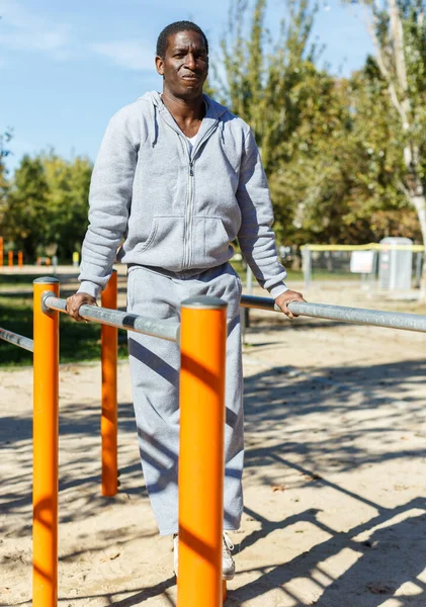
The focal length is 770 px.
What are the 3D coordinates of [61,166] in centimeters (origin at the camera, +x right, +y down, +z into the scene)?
(-1125, -1016, 5703)

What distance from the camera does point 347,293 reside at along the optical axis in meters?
22.5

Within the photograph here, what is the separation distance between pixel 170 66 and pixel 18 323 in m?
10.3

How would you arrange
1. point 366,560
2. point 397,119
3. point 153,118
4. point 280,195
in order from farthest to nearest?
point 280,195 → point 397,119 → point 366,560 → point 153,118

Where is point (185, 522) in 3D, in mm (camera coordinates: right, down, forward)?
(-53, 422, 1483)

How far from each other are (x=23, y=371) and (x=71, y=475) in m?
4.07

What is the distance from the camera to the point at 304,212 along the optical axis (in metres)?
32.9

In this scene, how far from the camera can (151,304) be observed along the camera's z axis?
256cm

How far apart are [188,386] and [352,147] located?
1807 cm

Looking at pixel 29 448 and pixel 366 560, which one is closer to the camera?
pixel 366 560

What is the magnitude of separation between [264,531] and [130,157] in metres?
1.82

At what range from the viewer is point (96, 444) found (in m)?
4.92

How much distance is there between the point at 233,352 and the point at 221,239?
39cm

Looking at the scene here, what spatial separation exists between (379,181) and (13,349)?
449 inches

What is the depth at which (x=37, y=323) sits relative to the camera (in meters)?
2.46

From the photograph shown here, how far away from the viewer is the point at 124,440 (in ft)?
16.5

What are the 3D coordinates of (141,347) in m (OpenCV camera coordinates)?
(-0.24, 0.15, 2.61)

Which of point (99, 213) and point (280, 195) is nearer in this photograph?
point (99, 213)

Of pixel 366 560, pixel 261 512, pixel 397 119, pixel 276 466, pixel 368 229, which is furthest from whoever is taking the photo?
pixel 368 229

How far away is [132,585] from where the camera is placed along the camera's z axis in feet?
9.33

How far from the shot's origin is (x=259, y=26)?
17.7 meters

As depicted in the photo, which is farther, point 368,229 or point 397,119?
point 368,229

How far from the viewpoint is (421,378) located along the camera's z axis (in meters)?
7.87
